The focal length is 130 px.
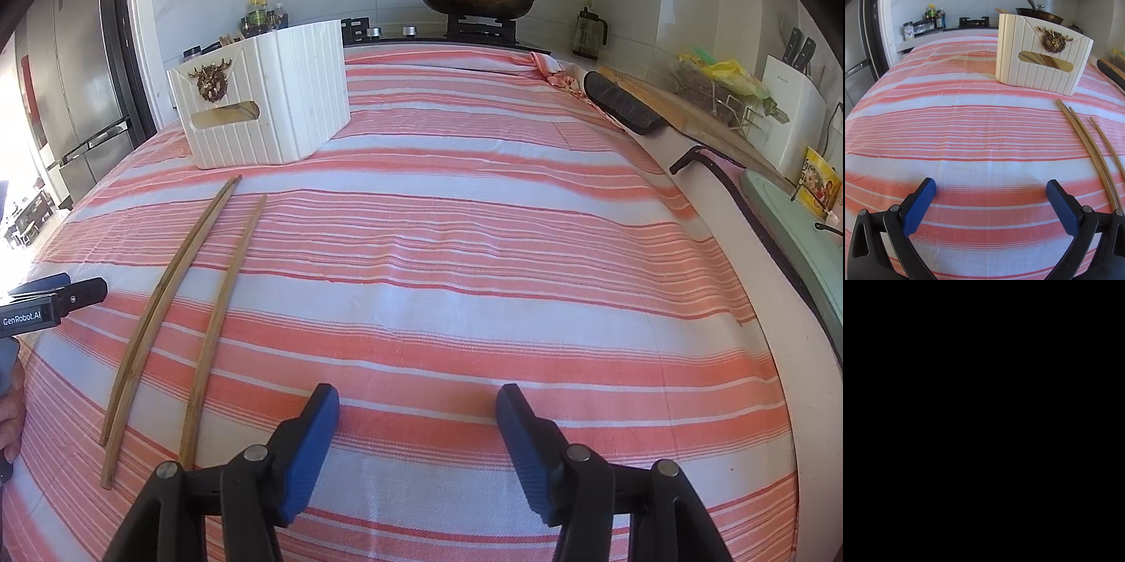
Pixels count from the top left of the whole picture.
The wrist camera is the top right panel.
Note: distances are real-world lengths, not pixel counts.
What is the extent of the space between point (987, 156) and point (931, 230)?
3.43 inches

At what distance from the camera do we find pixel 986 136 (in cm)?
14.4

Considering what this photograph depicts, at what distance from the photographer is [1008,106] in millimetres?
176

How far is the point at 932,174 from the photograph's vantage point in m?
0.12

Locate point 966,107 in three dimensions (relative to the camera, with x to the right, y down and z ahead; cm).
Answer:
(-2.5, -4.3, 17.3)

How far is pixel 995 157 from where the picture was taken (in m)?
0.13

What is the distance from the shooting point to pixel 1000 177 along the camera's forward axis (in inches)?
4.56

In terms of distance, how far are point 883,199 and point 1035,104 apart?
0.23 metres

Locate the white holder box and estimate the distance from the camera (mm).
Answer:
[1041,58], 164 mm

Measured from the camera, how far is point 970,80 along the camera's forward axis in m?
0.22

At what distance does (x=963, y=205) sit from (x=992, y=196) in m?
0.03

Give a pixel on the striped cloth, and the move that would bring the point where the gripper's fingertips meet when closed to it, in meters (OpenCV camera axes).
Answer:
(952, 138), offset (-0.041, -0.039, 0.013)

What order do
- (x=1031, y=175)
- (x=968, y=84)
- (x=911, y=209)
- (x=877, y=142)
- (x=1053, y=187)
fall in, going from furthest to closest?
(x=968, y=84) → (x=877, y=142) → (x=1031, y=175) → (x=1053, y=187) → (x=911, y=209)

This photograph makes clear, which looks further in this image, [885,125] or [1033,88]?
[1033,88]

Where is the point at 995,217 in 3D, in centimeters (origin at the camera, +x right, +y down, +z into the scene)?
(0.8, 6.2, 9.4)

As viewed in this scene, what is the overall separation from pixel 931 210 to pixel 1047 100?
8.39 inches

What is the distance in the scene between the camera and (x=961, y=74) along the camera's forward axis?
233 millimetres

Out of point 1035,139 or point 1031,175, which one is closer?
point 1031,175

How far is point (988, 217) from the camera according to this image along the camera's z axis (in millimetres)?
94
